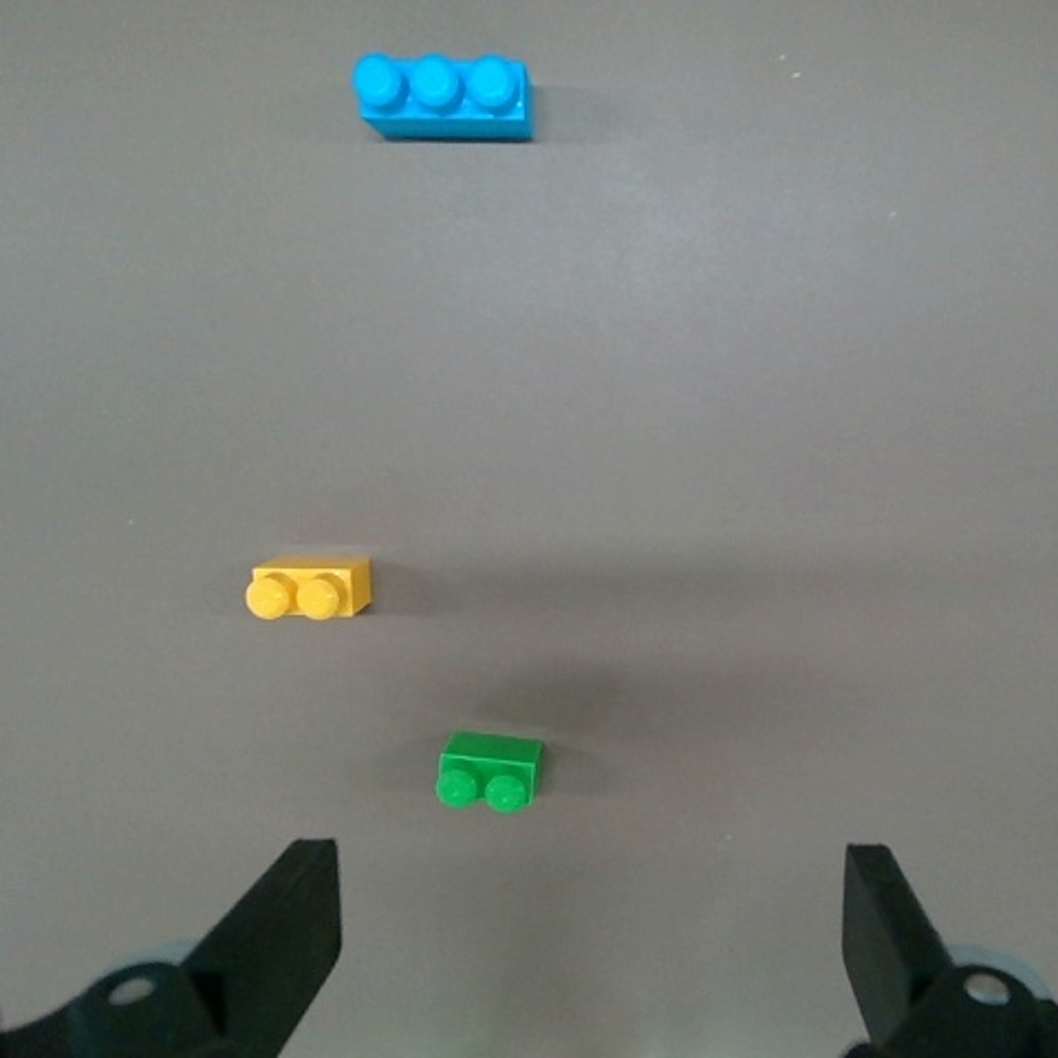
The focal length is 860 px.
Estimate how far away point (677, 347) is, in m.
0.546
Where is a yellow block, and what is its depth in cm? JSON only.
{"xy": [294, 585], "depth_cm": 53.1}
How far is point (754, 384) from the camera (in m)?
0.550
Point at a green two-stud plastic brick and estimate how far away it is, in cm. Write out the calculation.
Pixel: (494, 770)
Edge pixels: (438, 766), (537, 779)
Apparent span = sqrt((537 - 438)^2 + (779 - 766)^2) = 100 px
True span: about 6.4 cm
Depth = focal length * true span / apparent span = 860 * 6.4 / 100 = 55.0 cm
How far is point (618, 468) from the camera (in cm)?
56.0
